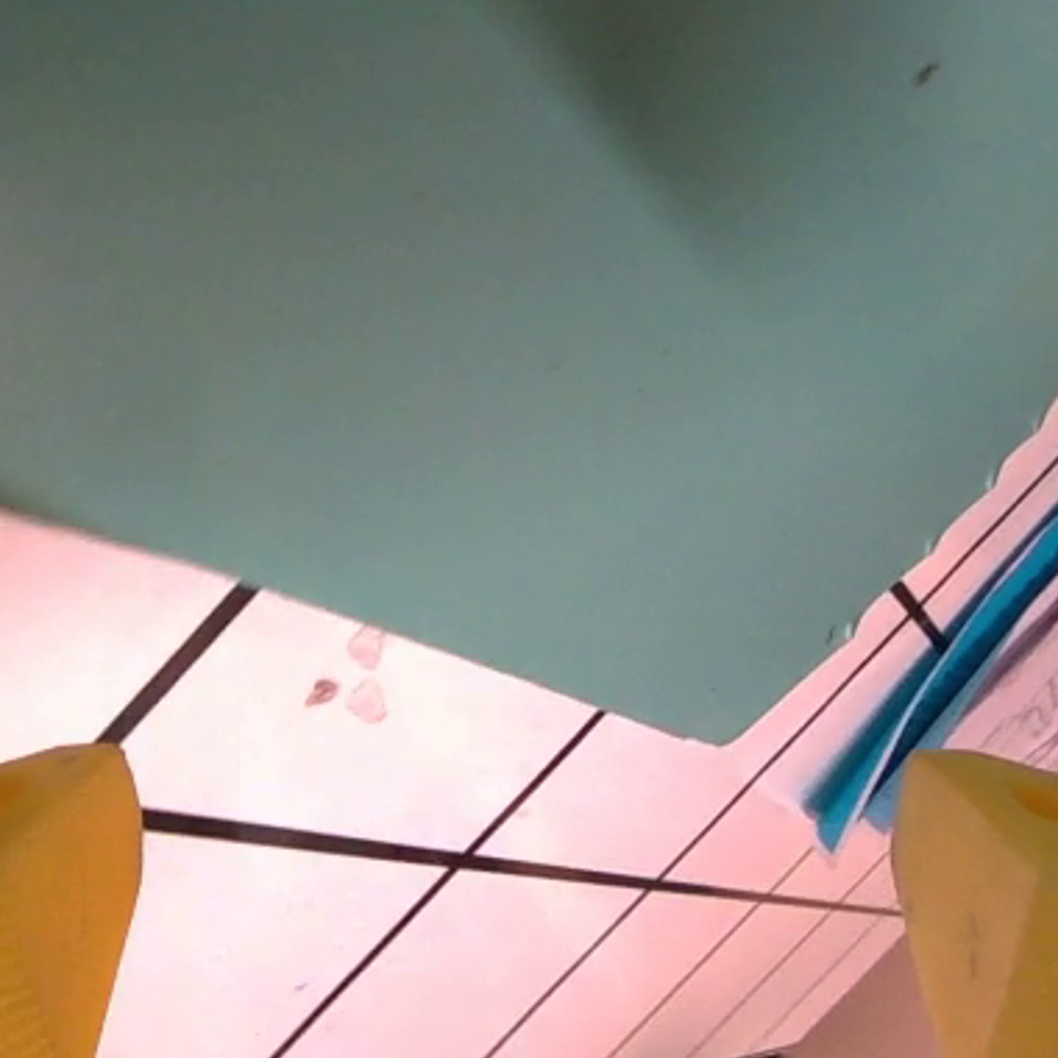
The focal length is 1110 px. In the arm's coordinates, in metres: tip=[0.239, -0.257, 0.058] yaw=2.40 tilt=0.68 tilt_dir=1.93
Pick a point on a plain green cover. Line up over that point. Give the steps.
Plain green cover: at (513, 196)
Going straight down, the gripper lands at: (268, 477)
Error right in the picture ≈ 0.033 m
Error up in the picture ≈ 0.025 m
Picture right, in the arm's axes = (cos(yaw), sin(yaw)) = (cos(2.40), sin(2.40)) = (-0.737, 0.675)
Picture up, in the arm's axes = (-sin(yaw), cos(yaw)) = (-0.675, -0.737)
Move = error right × picture right + error up × picture up = 0.033 × (-0.737, 0.675) + 0.025 × (-0.675, -0.737) = (-0.041, 0.004) m
New position = tip + move = (0.239, -0.257) + (-0.041, 0.004) = (0.198, -0.253) m
Length of the move = √((-0.041)² + 0.004²) = 0.041 m
Lined up before moving (within 0.02 m)? 0.041 ≥ 0.02, so no
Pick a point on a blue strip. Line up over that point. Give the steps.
Blue strip: at (928, 700)
Going straight down, the gripper lands at: (268, 477)
Error right in the picture ≈ 0.183 m
Error up in the picture ≈ -0.205 m
Picture right, in the arm's axes = (cos(yaw), sin(yaw)) = (cos(2.40), sin(2.40)) = (-0.737, 0.675)
Picture up, in the arm's axes = (-sin(yaw), cos(yaw)) = (-0.675, -0.737)
Move = error right × picture right + error up × picture up = 0.183 × (-0.737, 0.675) + (-0.205) × (-0.675, -0.737) = (0.004, 0.275) m
New position = tip + move = (0.239, -0.257) + (0.004, 0.275) = (0.243, 0.018) m
Length of the move = √(0.004² + 0.275²) = 0.275 m
Lined up before moving (within 0.02 m)? 0.275 ≥ 0.02, so no
